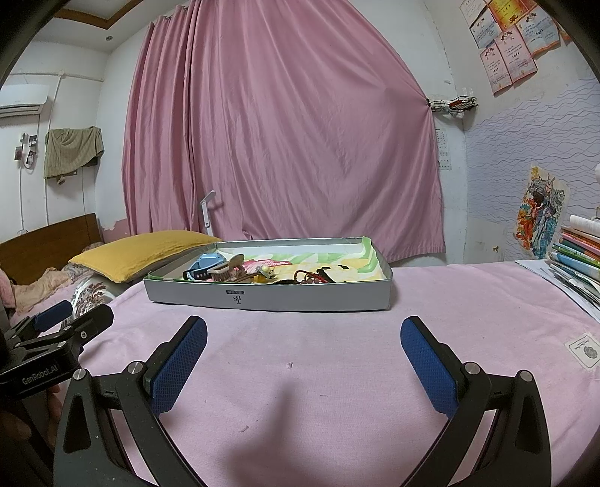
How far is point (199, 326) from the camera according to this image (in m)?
0.101

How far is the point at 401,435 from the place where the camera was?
0.100 meters

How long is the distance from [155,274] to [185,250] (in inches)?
20.28

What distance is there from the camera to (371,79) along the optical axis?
1.043 meters

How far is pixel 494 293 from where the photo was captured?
0.236 meters

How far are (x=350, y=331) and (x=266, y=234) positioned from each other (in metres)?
1.324

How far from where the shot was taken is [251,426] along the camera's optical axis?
118 mm

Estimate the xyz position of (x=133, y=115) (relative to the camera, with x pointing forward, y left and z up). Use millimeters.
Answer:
(1336, 1467, 1203)

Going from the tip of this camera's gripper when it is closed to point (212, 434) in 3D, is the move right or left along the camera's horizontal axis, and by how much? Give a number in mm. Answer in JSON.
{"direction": "left", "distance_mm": 60}

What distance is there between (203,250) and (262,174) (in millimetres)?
1039

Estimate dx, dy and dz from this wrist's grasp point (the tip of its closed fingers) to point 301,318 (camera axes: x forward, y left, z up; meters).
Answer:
(0.119, 0.001, -0.036)

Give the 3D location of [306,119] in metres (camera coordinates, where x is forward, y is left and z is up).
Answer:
(1.226, -0.032, 0.808)

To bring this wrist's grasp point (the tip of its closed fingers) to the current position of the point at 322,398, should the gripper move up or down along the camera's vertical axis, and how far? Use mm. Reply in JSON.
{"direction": "down", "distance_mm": 68}

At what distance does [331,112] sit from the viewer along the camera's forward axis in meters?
1.180

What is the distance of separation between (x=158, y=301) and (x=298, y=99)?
4.488 ft

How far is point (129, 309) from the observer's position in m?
0.267

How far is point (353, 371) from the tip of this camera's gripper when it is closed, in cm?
8.0

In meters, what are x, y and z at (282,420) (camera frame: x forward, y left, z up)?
(0.124, 0.013, -0.112)

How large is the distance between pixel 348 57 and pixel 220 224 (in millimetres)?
1415

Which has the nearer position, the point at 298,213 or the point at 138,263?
the point at 138,263

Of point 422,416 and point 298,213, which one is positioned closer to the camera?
point 422,416

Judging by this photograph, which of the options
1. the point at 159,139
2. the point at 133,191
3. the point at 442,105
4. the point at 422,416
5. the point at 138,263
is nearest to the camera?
the point at 422,416

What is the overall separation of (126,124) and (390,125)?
6.906ft

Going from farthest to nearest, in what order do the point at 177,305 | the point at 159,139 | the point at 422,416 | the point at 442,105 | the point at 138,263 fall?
the point at 159,139
the point at 442,105
the point at 138,263
the point at 177,305
the point at 422,416

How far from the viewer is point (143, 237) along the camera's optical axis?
0.747 m

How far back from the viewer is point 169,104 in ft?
4.183

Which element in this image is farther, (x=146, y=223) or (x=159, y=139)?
(x=146, y=223)
